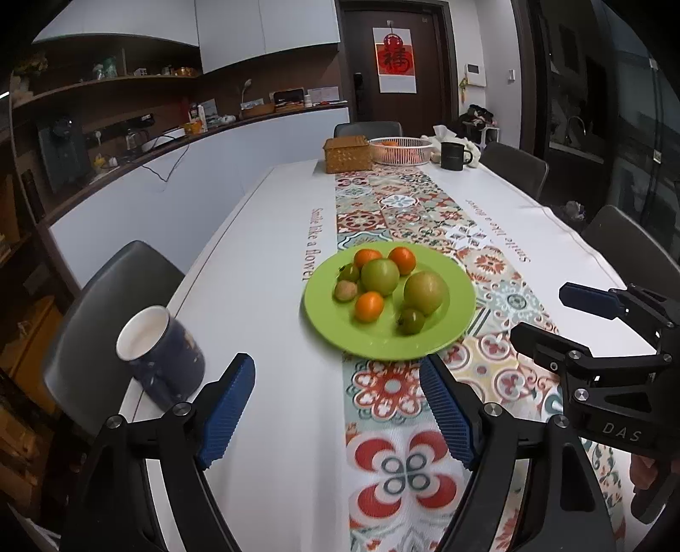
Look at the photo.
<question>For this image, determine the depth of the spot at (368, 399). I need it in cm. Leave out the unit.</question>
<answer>23.6</answer>
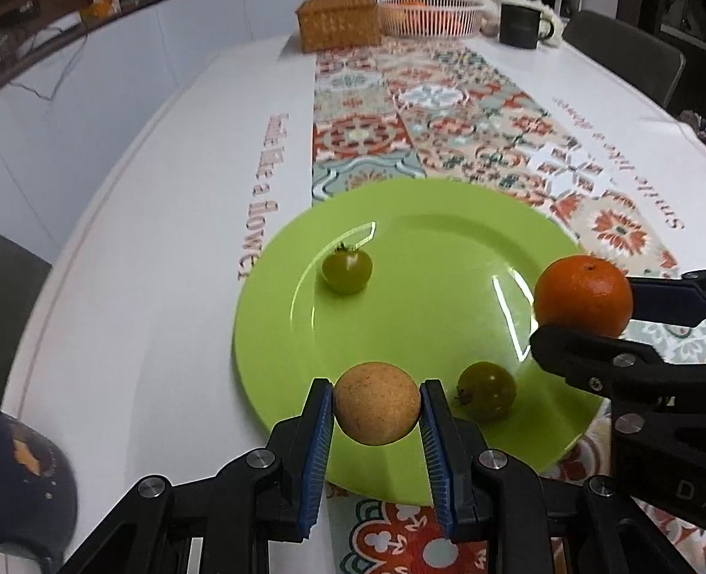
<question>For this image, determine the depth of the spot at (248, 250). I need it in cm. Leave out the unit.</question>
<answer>27.1</answer>
